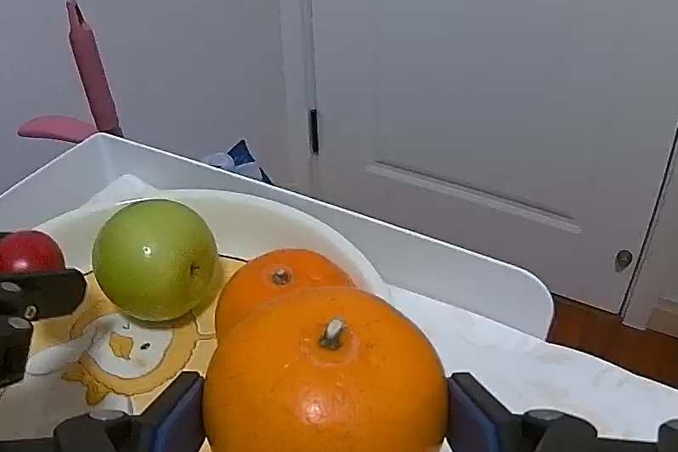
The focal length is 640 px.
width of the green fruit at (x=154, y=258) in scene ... 5.4 centimetres
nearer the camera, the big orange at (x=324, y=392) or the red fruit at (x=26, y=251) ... the big orange
